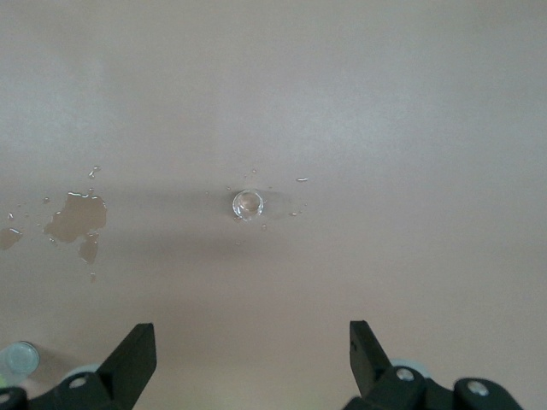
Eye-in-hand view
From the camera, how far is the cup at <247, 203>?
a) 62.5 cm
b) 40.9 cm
a
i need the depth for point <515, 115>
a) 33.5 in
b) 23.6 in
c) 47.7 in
b
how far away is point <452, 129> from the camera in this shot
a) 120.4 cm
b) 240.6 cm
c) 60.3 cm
c
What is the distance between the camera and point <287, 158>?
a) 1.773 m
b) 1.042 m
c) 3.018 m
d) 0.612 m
d
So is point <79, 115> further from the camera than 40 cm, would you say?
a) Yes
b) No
a
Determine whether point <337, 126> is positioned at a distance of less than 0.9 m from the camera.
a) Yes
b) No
a
